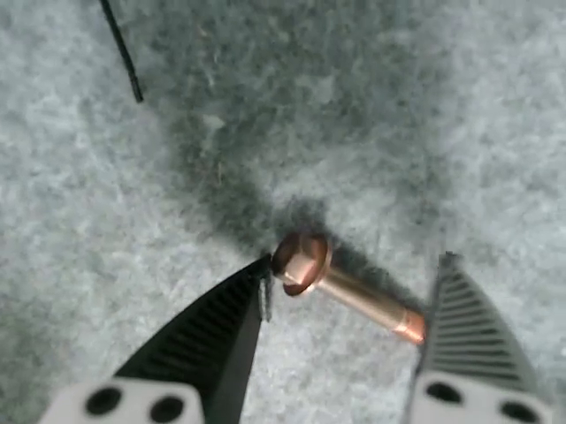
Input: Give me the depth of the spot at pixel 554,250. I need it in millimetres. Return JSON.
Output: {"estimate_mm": 141}
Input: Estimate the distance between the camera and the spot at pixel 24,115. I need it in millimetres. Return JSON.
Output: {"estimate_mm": 104}
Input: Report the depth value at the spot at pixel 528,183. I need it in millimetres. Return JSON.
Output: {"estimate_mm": 131}
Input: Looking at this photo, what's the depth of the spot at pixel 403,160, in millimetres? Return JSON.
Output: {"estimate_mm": 122}
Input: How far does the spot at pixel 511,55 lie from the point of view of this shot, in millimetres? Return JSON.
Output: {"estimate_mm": 117}
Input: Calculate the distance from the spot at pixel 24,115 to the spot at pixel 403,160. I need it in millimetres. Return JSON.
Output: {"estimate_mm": 106}
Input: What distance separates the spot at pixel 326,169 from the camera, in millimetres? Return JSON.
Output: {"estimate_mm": 120}
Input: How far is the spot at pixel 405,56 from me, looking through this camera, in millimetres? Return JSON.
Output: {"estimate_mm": 113}
